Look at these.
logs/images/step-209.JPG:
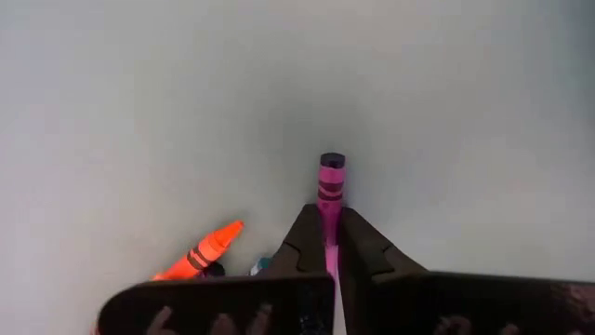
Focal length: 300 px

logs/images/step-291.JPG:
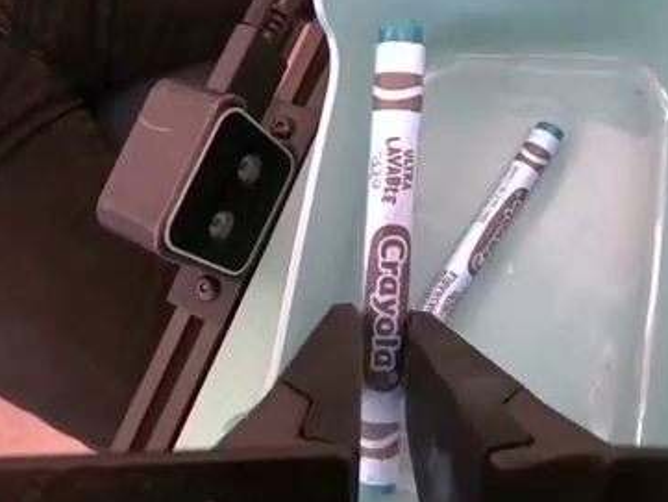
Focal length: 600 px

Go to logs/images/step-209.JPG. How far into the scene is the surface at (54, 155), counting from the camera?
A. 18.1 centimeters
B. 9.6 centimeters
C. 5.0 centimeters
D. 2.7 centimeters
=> B.
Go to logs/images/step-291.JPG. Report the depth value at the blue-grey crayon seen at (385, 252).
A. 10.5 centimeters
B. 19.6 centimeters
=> A.
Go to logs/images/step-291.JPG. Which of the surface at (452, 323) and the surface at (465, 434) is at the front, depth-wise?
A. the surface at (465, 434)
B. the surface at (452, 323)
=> A.
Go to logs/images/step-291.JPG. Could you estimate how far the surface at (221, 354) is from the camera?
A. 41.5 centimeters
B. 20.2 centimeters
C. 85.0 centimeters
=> B.
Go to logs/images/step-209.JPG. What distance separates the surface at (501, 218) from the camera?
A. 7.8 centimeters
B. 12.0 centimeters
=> B.
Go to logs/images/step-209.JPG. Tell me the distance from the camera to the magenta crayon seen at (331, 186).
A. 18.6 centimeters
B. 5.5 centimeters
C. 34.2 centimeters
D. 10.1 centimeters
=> D.
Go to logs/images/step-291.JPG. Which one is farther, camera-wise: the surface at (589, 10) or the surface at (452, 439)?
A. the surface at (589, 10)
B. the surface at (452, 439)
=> A.
